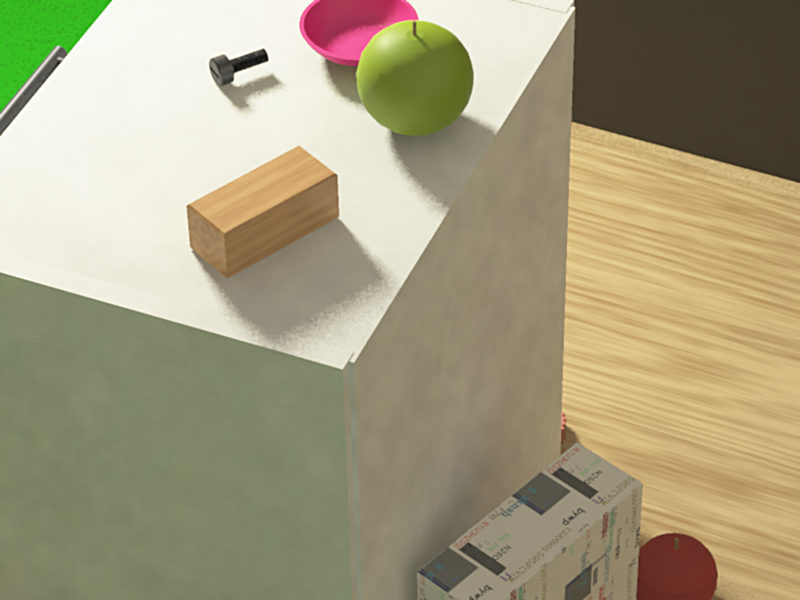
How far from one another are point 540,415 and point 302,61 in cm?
37.2

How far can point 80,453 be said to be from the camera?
5.698 ft

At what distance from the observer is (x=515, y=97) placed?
1769 millimetres

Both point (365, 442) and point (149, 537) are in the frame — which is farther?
point (149, 537)

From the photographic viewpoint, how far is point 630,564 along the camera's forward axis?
189.8 centimetres

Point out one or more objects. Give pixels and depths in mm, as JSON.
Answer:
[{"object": "block", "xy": [263, 211], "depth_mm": 1637}, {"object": "bowl", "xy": [349, 25], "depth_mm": 1821}]

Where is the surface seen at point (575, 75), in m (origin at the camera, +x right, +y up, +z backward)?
(0.153, 0.195, -2.430)

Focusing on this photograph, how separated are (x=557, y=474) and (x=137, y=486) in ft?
0.969

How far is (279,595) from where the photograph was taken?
1.749 m

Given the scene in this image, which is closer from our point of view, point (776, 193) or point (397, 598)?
point (397, 598)

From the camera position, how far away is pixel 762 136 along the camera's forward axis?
2384 mm

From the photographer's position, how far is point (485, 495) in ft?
6.382

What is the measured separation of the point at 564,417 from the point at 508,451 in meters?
0.205

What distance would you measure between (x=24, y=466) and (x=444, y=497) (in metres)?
0.280

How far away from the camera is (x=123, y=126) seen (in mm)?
1754

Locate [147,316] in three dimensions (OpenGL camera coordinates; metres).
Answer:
(-0.147, -0.010, -1.627)

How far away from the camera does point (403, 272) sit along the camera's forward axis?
1.649 metres

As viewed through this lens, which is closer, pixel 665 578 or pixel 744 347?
pixel 665 578
